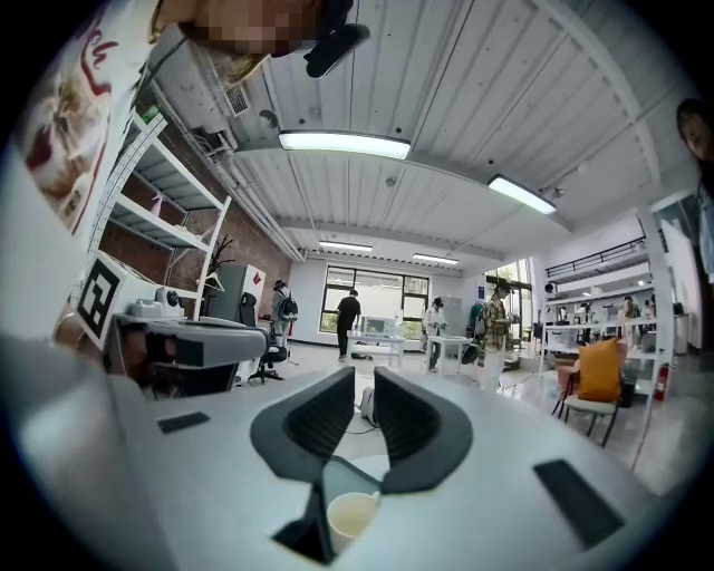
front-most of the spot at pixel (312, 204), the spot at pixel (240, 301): spot at pixel (240, 301)
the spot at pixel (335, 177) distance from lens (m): 2.21
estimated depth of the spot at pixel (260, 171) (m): 2.06
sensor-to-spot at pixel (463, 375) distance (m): 2.85
